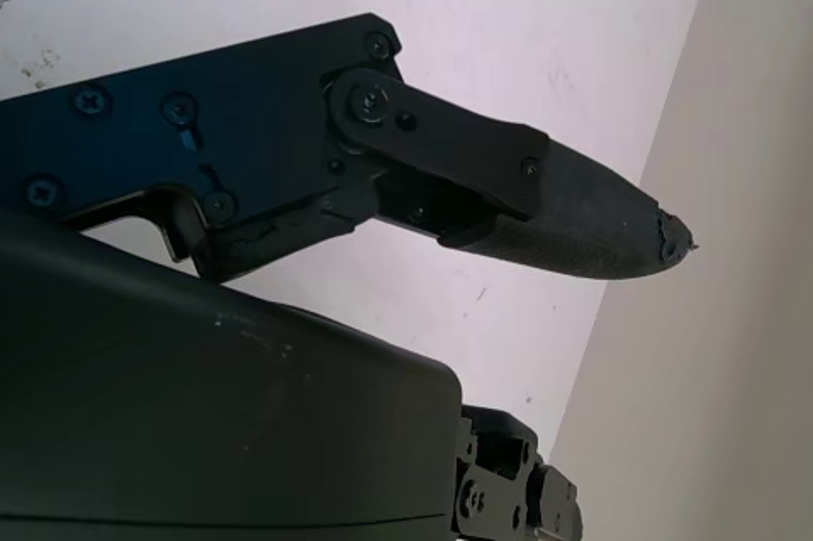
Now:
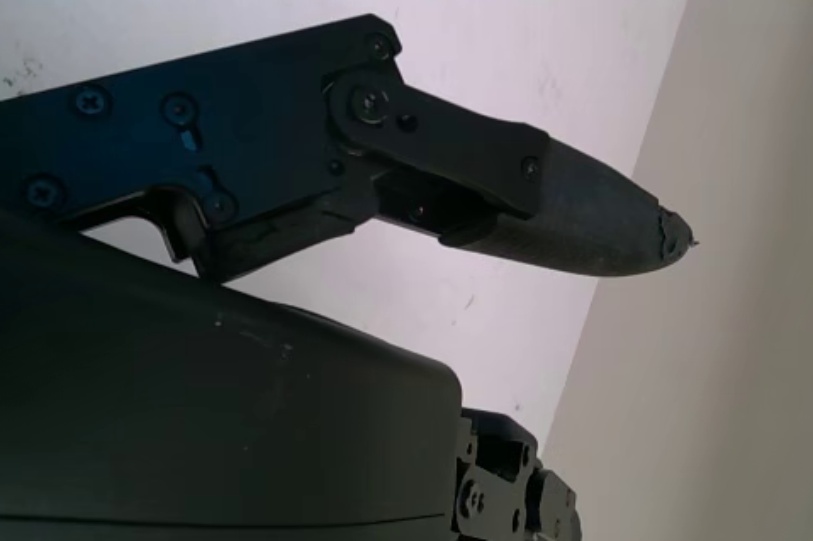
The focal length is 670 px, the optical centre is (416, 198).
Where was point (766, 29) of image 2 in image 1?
[779, 24]
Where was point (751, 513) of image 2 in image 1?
[761, 509]
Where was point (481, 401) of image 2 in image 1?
[484, 396]
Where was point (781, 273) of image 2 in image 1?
[793, 269]
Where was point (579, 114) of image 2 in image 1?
[590, 109]
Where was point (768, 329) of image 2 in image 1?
[779, 325]
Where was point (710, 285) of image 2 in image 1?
[721, 281]
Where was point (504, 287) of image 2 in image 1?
[514, 281]
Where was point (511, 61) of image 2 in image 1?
[522, 56]
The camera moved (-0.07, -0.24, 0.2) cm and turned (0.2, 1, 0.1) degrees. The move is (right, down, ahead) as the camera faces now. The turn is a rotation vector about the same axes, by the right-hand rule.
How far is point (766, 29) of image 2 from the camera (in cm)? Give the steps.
In image 1: (779, 24)
Lens distortion: small
Corrected for the turn = (779, 24) rotated by (-0.2, -1, -0.1) degrees = (763, 27)
Shift in x = 763 - 766 = -3 px, too small to triangulate
Depth by eye ≈ 60.6 cm
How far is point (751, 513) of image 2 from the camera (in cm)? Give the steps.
In image 1: (761, 509)
Lens distortion: small
Corrected for the turn = (761, 509) rotated by (-0.2, -1, -0.1) degrees = (747, 509)
Shift in x = 747 - 751 = -4 px, too small to triangulate
Depth by eye ≈ 47.1 cm
